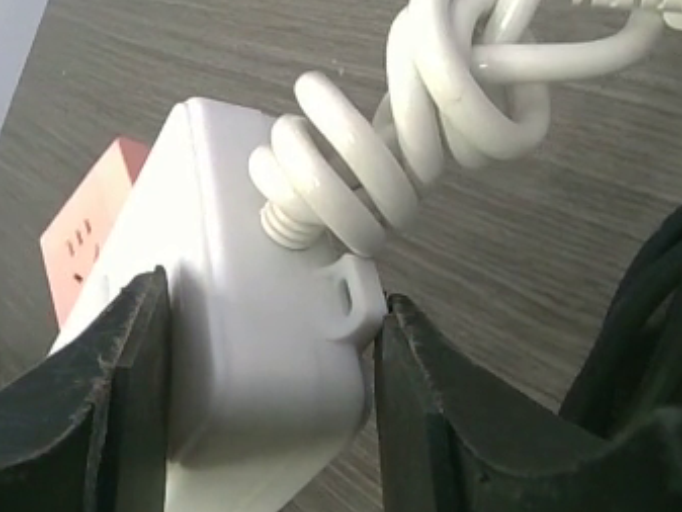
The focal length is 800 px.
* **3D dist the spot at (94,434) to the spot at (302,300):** 6 cm
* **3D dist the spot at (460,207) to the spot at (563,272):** 4 cm
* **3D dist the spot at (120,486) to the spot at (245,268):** 5 cm
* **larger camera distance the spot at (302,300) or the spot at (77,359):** the spot at (302,300)
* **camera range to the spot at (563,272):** 23 cm
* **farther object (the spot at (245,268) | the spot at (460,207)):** the spot at (460,207)
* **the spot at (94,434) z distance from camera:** 8 cm
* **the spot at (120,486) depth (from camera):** 8 cm
